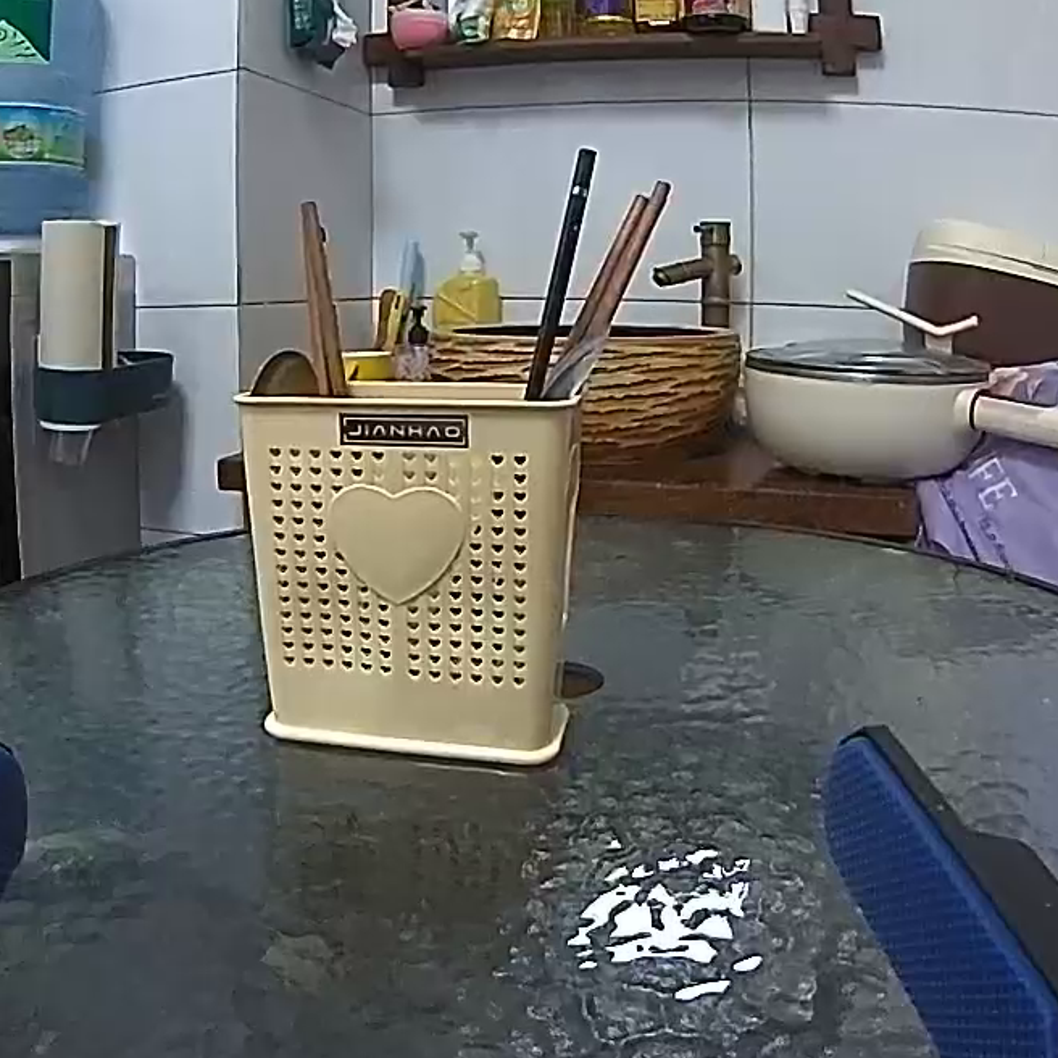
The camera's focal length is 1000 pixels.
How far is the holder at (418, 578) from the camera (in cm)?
42.8
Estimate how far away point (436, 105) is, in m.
1.498
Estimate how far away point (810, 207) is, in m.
1.324
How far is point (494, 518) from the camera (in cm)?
39.4
